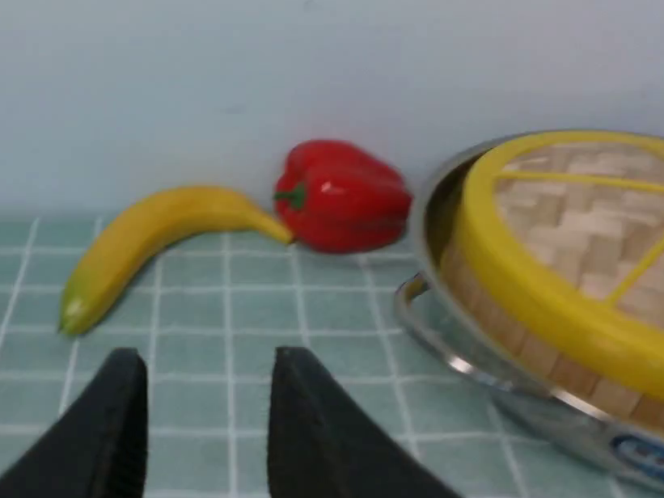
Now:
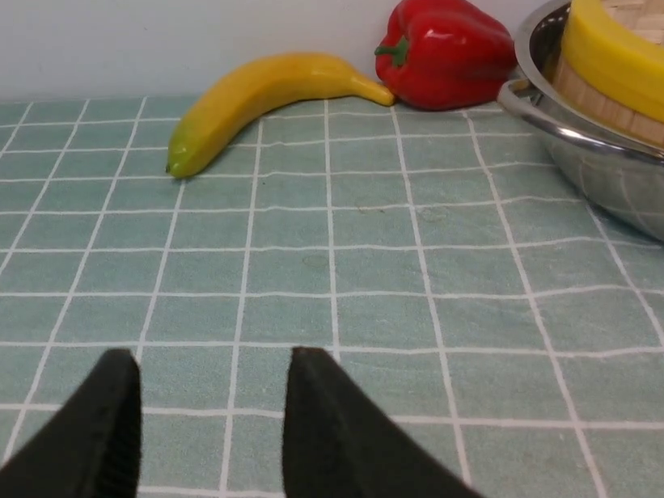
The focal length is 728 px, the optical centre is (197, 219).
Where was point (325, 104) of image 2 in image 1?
[225, 239]
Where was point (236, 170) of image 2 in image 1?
[134, 321]
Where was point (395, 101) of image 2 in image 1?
[294, 239]
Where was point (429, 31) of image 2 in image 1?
[324, 185]
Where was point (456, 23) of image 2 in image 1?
[351, 177]
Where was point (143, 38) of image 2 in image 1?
[37, 158]
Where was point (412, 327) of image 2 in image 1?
out of view
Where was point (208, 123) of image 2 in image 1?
[104, 274]
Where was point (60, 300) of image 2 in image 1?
out of view
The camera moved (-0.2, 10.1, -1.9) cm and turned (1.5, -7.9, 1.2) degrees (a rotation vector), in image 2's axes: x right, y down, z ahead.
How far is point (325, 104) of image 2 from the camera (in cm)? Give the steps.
Same point in image 1: (225, 239)
Lens distortion: small
Corrected for the turn = (225, 239) rotated by (-1.5, 7.9, -1.2) degrees = (327, 257)
Disparity in y = 257 - 104 = 153 px
Pixels from centre = 257 - 219 = 38 px
Depth = (focal length × move down - pixels from centre × move ahead) / disparity = (728 × 10.1 - 38 × (-1.9)) / 153 = (7352.8 - (-72.2)) / 153 = 7425 / 153 = 48.5 cm
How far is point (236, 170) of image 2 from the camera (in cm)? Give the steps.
Same point in image 1: (134, 321)
Lens distortion: small
Corrected for the turn = (134, 321) rotated by (-1.5, 7.9, -1.2) degrees = (237, 341)
Disparity in y = 341 - 170 = 171 px
Pixels from centre = 341 - 219 = 122 px
Depth = (focal length × move down - pixels from centre × move ahead) / disparity = (728 × 10.1 - 122 × (-1.9)) / 171 = (7352.8 - (-231.8)) / 171 = 7584.6 / 171 = 44.4 cm
